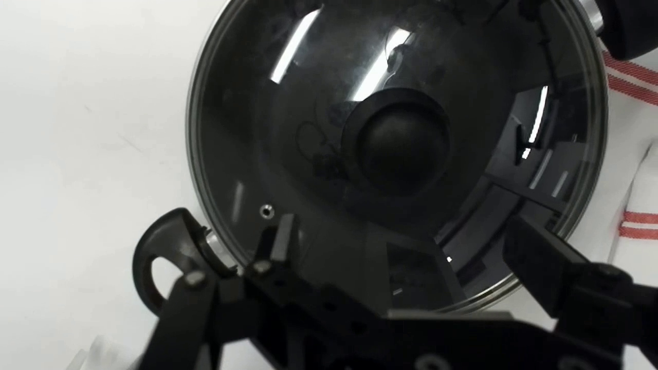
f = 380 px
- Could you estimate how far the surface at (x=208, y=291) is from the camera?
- 10.2 cm
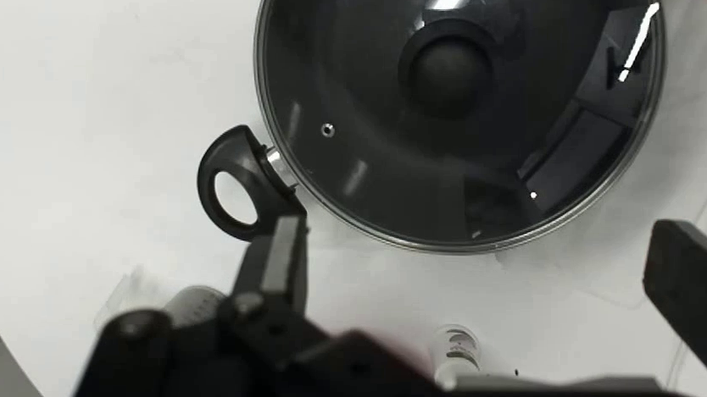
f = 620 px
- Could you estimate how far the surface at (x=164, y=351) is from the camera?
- 10.2 cm
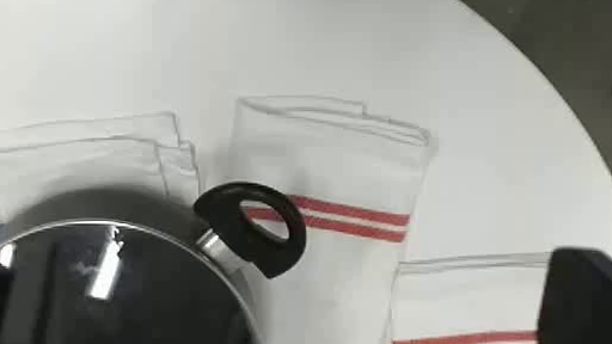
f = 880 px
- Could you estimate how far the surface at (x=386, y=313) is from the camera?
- 77.3 cm
